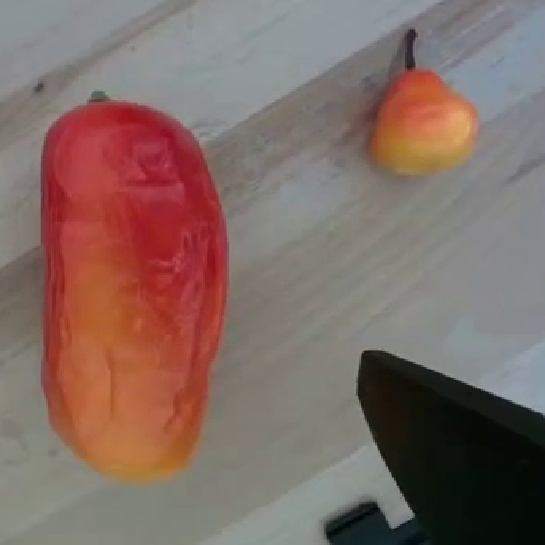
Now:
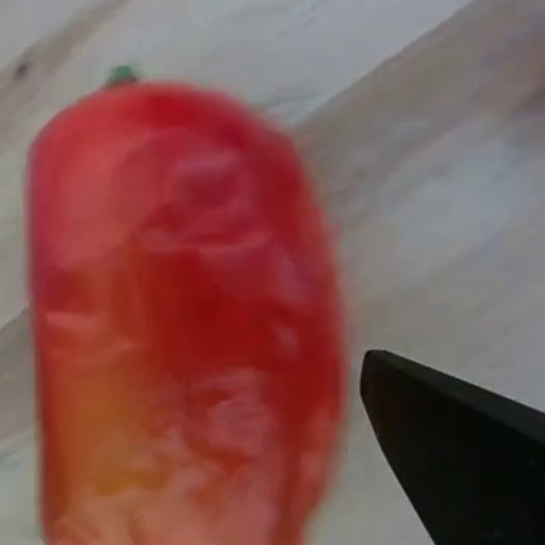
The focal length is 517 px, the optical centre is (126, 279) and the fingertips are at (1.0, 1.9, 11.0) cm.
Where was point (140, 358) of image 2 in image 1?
[117, 248]
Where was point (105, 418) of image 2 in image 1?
[95, 286]
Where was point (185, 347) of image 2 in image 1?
[142, 243]
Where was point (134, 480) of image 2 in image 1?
[110, 324]
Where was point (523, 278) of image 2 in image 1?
[340, 248]
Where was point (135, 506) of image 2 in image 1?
[110, 342]
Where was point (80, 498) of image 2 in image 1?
[76, 336]
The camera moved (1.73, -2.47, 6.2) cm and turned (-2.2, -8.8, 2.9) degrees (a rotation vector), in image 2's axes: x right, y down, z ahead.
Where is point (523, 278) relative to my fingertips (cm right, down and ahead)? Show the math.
In image 1: (340, 248)
Lens distortion: small
Corrected for the turn = (340, 248) rotated by (2.2, 8.8, -2.9) degrees = (439, 211)
Disparity in x = 439 - 523 = -84 px
Pixels from centre = 439 - 126 = 313 px
Depth = (focal length × move right - pixels from centre × move ahead) / disparity = (517 × 1.73 - 313 × 6.2) / (-84) = (894.41 - 1940.6) / (-84) = -1046.19 / (-84) = 12.5 cm
Right of the camera ≈ 9.8 cm
Down from the camera ≈ 0.0 cm
From the fingertips = (right, down, depth) - fingertips = (9.8, 0.0, 12.5) - (1.0, 1.9, 11.0) = (8.8, -1.9, 1.5) cm
Between the fingers? no
